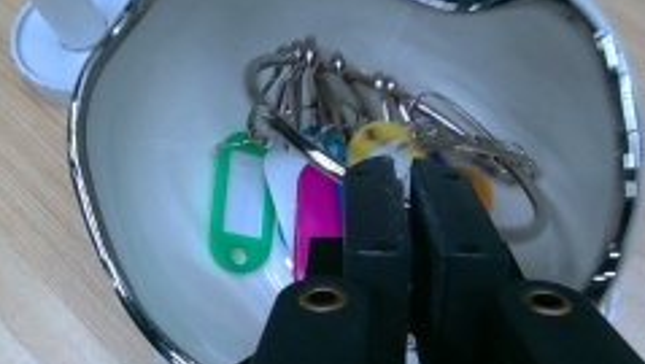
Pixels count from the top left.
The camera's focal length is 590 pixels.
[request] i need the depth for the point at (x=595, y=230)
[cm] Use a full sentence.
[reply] From the viewpoint of this photo, the point at (x=595, y=230) is 12.0cm away.
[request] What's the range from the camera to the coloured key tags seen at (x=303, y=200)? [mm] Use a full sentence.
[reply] From where the picture was taken, the coloured key tags seen at (x=303, y=200) is about 189mm away.
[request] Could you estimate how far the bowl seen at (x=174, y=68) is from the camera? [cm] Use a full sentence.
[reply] The bowl seen at (x=174, y=68) lies at roughly 16.9cm from the camera.
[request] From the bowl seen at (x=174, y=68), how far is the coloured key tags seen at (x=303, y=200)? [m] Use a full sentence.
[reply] In the real scene, the bowl seen at (x=174, y=68) and the coloured key tags seen at (x=303, y=200) are separated by 0.056m, point to point.
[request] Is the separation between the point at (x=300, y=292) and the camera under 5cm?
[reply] No.
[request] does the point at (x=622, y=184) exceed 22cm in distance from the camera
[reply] No.
